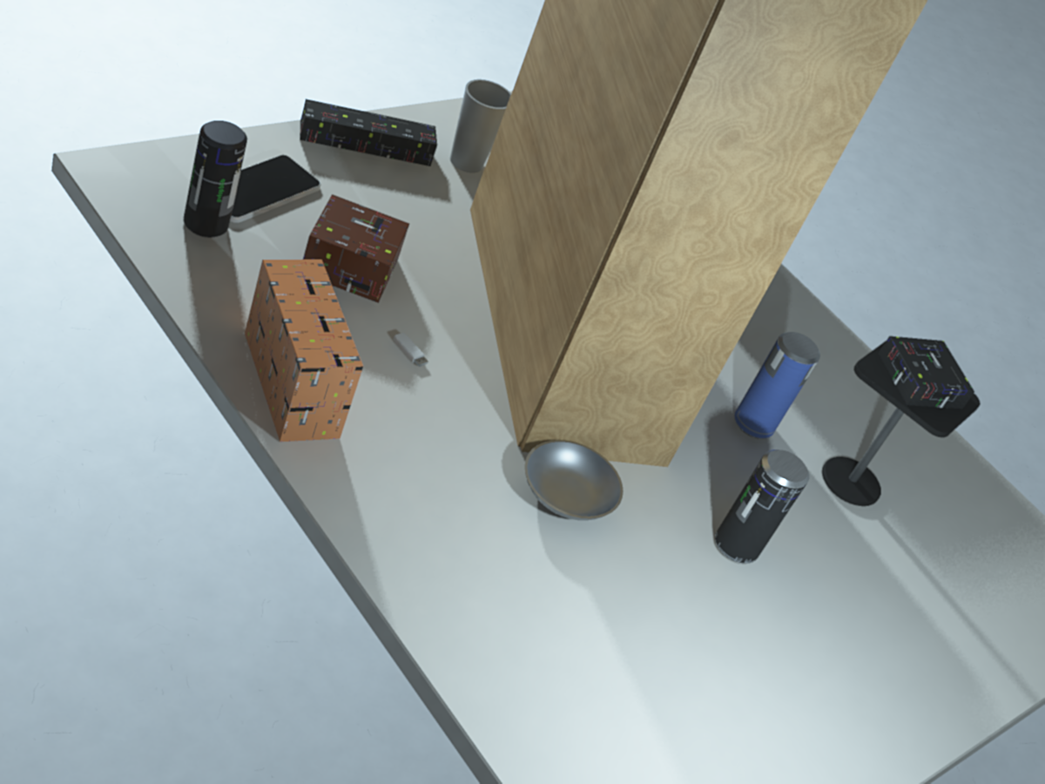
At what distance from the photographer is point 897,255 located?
148.89 inches

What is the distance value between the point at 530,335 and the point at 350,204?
29.4 centimetres

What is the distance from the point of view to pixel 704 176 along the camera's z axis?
1314 millimetres

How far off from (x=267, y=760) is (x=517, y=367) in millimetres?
888

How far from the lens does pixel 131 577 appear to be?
2292 millimetres

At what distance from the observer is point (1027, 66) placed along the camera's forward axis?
16.407 feet

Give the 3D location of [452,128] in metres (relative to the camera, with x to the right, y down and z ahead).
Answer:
(-0.098, -0.369, 1.972)

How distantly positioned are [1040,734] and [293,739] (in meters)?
1.43

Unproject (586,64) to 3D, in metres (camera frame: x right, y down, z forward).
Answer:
(0.067, -0.344, 1.481)

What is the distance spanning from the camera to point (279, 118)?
3.35 m

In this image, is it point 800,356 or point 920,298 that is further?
point 920,298

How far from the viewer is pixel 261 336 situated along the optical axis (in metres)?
1.49

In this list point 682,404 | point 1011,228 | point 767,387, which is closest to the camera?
point 682,404

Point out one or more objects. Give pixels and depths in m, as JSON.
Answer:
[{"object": "box", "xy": [302, 350], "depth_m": 1.396}]

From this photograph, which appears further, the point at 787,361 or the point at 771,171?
the point at 787,361

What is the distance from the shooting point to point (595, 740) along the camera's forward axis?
130.4cm

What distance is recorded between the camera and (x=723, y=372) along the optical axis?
176.5cm

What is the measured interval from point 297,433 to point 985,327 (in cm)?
264.7
